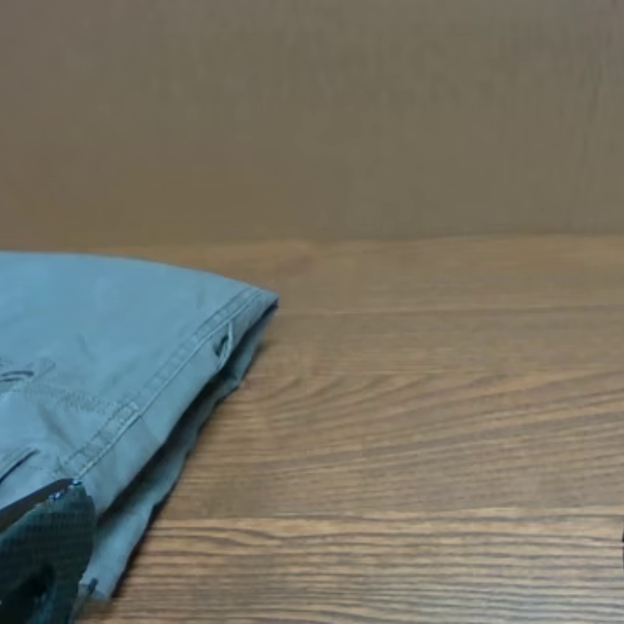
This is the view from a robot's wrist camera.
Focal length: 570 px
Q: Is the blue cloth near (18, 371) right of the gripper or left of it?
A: left
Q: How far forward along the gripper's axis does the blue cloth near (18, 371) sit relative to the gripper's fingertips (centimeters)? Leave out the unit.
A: 19.0
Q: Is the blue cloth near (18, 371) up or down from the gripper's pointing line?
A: down
